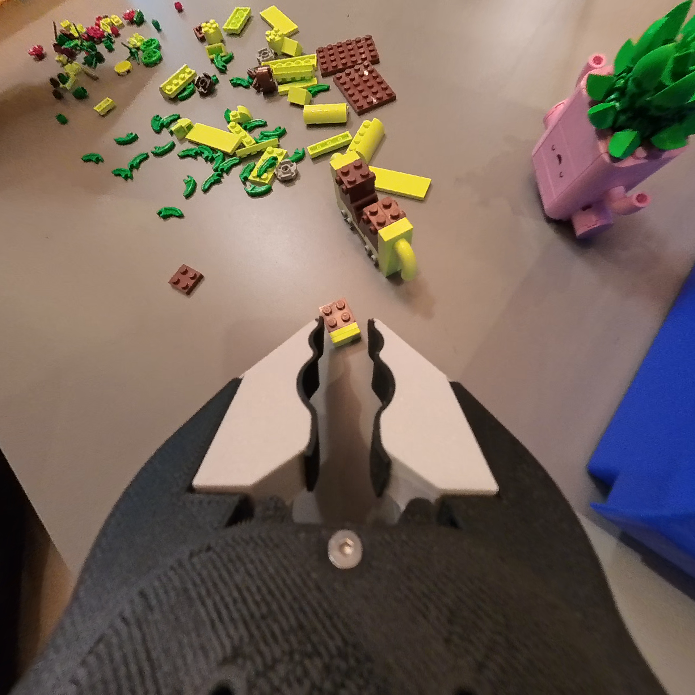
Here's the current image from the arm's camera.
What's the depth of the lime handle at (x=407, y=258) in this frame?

0.146 m.

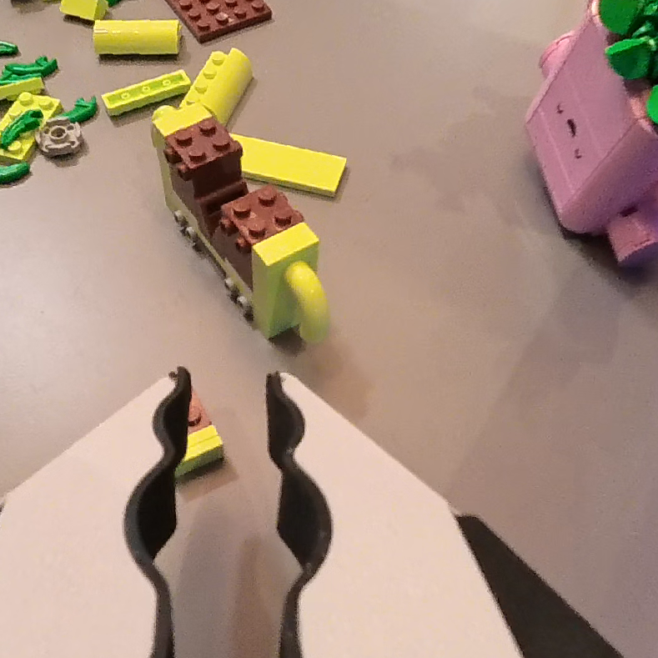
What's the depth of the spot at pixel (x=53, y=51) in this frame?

0.271 m.

